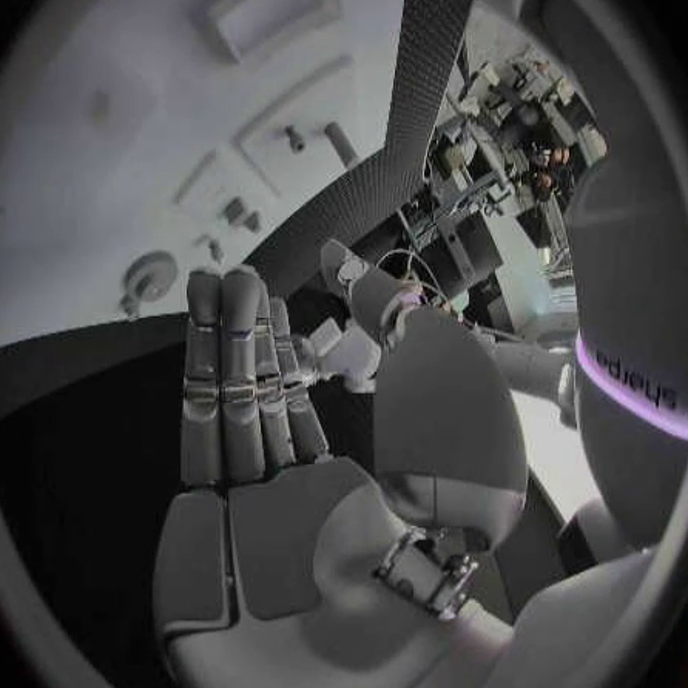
camera range to the point at [509, 306]	2903 mm.
camera range to the point at [269, 224]	267 mm.
camera range to the point at [246, 178]	162 mm.
camera range to the point at [221, 168]	133 mm.
camera range to the point at [445, 284]	1177 mm.
camera range to the point at [465, 225]	1088 mm.
direct distance the point at [246, 178]–the point at [465, 225]	1342 mm.
